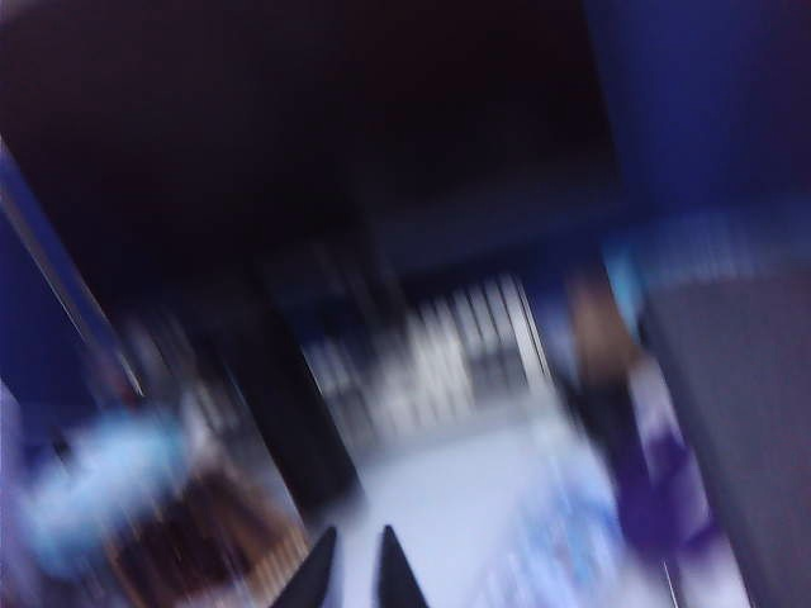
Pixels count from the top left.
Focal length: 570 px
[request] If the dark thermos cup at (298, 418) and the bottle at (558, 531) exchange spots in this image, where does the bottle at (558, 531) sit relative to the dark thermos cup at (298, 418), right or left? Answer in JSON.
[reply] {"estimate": "left"}
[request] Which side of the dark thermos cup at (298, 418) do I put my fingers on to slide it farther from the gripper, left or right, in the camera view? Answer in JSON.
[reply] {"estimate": "right"}
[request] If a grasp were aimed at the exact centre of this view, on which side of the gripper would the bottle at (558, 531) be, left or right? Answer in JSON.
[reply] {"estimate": "right"}
